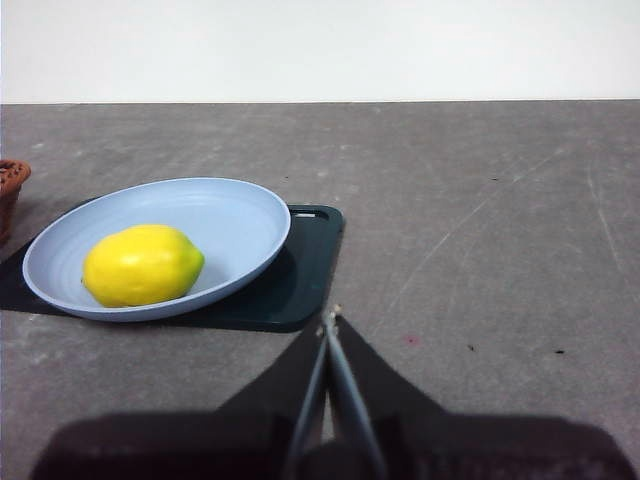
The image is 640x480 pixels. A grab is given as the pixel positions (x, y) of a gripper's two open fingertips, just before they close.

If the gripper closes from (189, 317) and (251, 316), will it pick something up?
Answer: No

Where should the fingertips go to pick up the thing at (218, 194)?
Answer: [[18, 294], [102, 263]]

